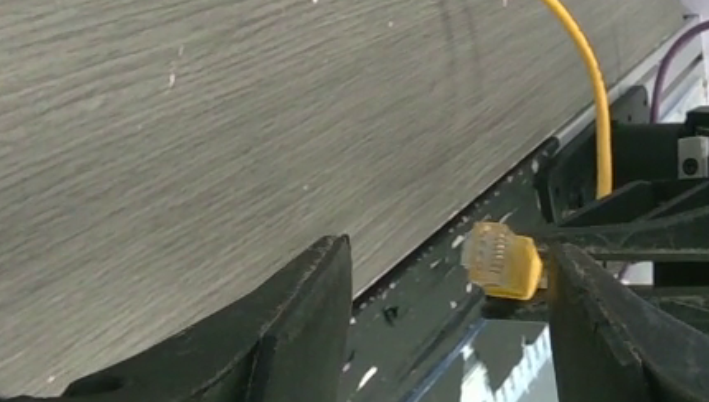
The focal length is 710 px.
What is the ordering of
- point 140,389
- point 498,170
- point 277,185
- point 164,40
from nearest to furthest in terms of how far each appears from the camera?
point 140,389 < point 164,40 < point 277,185 < point 498,170

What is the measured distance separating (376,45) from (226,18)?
0.273 ft

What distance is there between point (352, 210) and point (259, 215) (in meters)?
0.052

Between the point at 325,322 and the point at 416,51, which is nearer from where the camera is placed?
the point at 325,322

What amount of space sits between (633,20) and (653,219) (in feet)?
1.492

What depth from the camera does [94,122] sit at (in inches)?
9.03

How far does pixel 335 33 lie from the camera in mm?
305

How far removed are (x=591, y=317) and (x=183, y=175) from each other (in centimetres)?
18.3

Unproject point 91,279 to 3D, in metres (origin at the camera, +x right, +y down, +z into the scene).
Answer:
(-0.079, 0.023, 0.231)

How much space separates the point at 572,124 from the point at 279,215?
0.899 ft

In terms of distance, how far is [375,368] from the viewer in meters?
0.332

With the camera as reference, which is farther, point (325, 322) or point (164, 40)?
point (164, 40)

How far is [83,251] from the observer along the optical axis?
0.750 ft

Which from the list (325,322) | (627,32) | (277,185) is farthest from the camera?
(627,32)

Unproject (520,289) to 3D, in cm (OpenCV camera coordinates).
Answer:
(3.7, 1.9, 15.5)

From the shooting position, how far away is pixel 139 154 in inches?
9.49

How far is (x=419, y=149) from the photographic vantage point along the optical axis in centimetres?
35.2

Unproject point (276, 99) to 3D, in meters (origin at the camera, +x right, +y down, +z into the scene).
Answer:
(-0.029, -0.040, 0.283)

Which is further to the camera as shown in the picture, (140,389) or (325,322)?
(325,322)

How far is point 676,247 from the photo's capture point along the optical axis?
0.167m

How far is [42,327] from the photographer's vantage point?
221 millimetres

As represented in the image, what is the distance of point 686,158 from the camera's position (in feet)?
0.732

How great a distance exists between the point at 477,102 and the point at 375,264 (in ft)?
0.388
